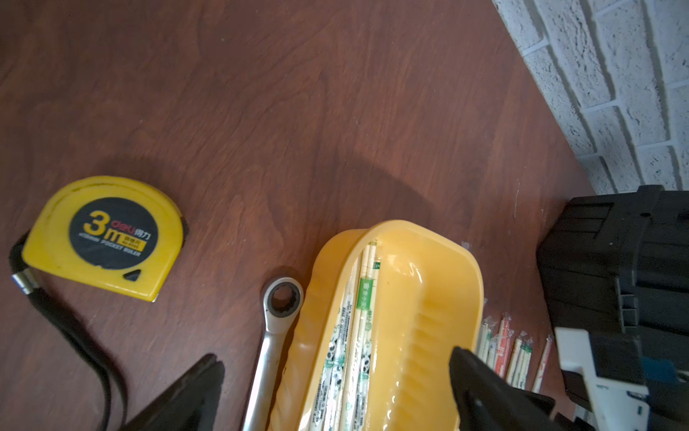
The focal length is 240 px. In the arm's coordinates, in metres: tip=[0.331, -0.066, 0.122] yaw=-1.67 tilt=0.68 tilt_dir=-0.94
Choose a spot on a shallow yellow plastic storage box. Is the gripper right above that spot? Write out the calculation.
Shallow yellow plastic storage box: at (429, 297)
Where the gripper would land: (271, 286)
Offset right in the image ≈ 0.166 m
Offset up in the image ≈ -0.037 m
Image right, in the arm's axes = (cos(yaw), sin(yaw)) = (cos(-1.67), sin(-1.67)) = (-0.099, -0.995)
Image up, in the arm's axes = (-sin(yaw), cos(yaw)) = (0.995, -0.099)
Move = offset right * image right + offset up * image up = 0.166 * (-0.099, -0.995) + (-0.037) * (0.995, -0.099) = (-0.053, -0.162) m
Target = tip + move = (0.331, -0.066) + (-0.053, -0.162) = (0.278, -0.228) m
Length of the move = sqrt((-0.053)^2 + (-0.162)^2) = 0.170 m
Lined up (within 0.02 m)? 0.170 >= 0.02, so no
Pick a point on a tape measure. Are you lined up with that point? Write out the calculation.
Tape measure: at (108, 232)
Where the gripper would land: (271, 286)
Offset right in the image ≈ -0.086 m
Offset up in the image ≈ 0.044 m
Image right, in the arm's axes = (cos(yaw), sin(yaw)) = (cos(-1.67), sin(-1.67)) = (-0.099, -0.995)
Image up, in the arm's axes = (-sin(yaw), cos(yaw)) = (0.995, -0.099)
Move = offset right * image right + offset up * image up = -0.086 * (-0.099, -0.995) + 0.044 * (0.995, -0.099) = (0.052, 0.081) m
Target = tip + move = (0.331, -0.066) + (0.052, 0.081) = (0.383, 0.015) m
Length of the move = sqrt(0.052^2 + 0.081^2) = 0.096 m
Lined up (within 0.02 m)? 0.096 >= 0.02, so no
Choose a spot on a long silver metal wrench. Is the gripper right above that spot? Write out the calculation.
Long silver metal wrench: at (283, 298)
Where the gripper would land: (271, 286)
Offset right in the image ≈ 0.011 m
Offset up in the image ≈ -0.013 m
Image right, in the arm's axes = (cos(yaw), sin(yaw)) = (cos(-1.67), sin(-1.67)) = (-0.099, -0.995)
Image up, in the arm's axes = (-sin(yaw), cos(yaw)) = (0.995, -0.099)
Move = offset right * image right + offset up * image up = 0.011 * (-0.099, -0.995) + (-0.013) * (0.995, -0.099) = (-0.014, -0.010) m
Target = tip + move = (0.331, -0.066) + (-0.014, -0.010) = (0.317, -0.076) m
Length of the move = sqrt((-0.014)^2 + (-0.010)^2) = 0.017 m
Lined up (within 0.02 m)? 0.017 < 0.02, so yes
